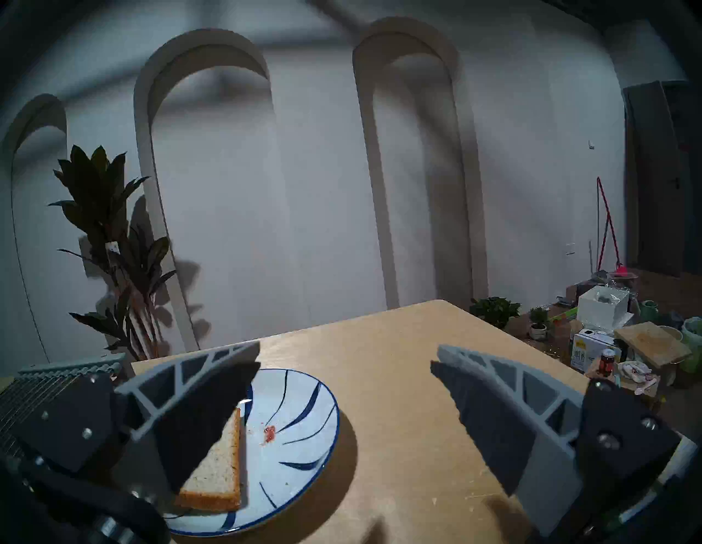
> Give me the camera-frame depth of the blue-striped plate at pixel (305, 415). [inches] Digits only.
10.5
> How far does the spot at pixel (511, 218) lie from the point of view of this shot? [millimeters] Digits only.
1836
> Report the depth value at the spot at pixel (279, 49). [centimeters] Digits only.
135.9
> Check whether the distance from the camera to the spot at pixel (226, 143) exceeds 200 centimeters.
no
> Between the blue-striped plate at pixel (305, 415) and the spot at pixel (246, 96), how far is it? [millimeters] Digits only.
1872
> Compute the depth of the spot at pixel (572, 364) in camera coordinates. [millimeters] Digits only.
1220
